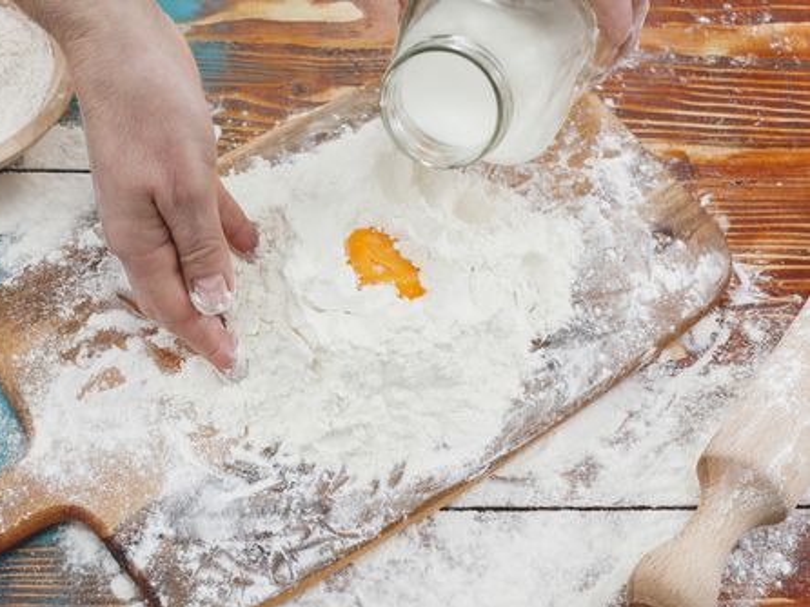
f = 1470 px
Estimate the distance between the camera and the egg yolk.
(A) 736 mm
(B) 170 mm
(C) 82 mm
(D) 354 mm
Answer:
A
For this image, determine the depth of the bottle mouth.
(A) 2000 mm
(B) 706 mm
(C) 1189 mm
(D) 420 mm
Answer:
B
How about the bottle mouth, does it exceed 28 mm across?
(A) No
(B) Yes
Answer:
B
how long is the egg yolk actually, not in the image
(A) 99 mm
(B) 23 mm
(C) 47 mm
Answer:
C
